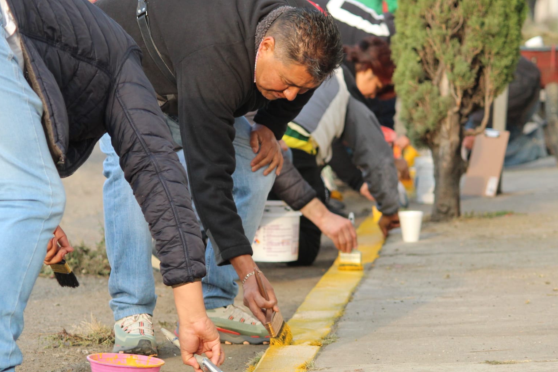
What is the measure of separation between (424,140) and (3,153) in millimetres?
7358

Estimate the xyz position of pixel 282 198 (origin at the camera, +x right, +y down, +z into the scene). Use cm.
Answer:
(2, 6, 787)

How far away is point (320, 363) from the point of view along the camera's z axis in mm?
5457

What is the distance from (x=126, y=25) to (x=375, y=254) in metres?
3.80

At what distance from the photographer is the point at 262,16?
18.2 ft

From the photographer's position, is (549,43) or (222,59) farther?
(549,43)

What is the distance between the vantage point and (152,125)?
433 cm

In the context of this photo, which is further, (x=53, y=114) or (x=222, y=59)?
(x=222, y=59)

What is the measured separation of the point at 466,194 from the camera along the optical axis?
13.6 metres

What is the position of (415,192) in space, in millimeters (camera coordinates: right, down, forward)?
(1179, 58, 14057)

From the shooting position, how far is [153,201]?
13.8 feet

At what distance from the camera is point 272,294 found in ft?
18.5

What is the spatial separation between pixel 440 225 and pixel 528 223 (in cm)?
70

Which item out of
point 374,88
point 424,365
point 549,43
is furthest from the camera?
point 549,43

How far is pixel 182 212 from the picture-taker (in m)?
4.18

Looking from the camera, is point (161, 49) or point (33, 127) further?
point (161, 49)

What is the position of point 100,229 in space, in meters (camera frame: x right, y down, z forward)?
(-1.10, 0.27, 10.04)

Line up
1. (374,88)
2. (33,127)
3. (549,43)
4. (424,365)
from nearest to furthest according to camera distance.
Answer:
(33,127), (424,365), (374,88), (549,43)

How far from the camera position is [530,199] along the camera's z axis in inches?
493

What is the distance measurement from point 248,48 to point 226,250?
0.69m

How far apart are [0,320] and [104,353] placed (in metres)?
1.85

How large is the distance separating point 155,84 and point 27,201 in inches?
82.6

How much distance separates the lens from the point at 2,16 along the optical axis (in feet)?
13.1
